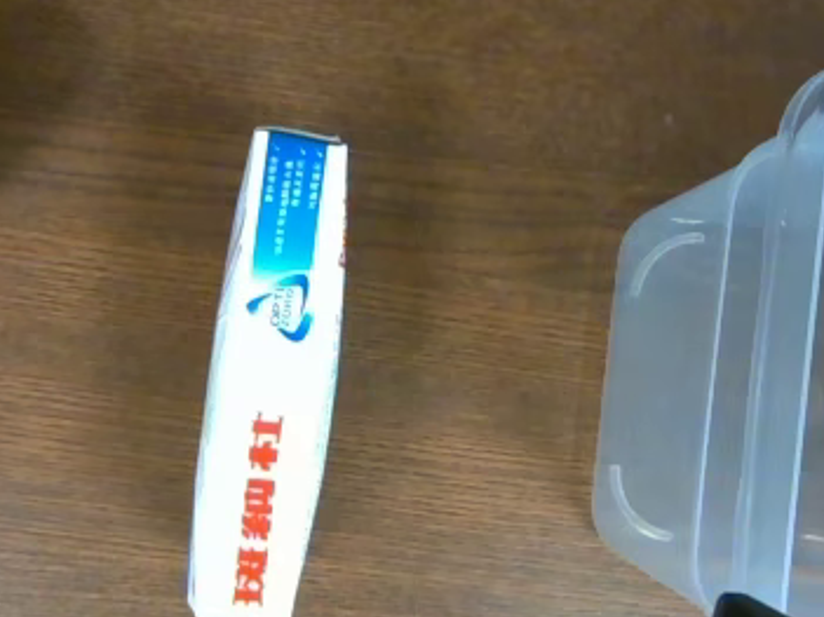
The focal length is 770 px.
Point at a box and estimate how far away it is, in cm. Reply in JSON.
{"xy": [273, 376], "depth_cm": 18.7}
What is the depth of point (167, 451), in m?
0.232
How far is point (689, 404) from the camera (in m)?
0.248
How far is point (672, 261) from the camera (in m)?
0.249
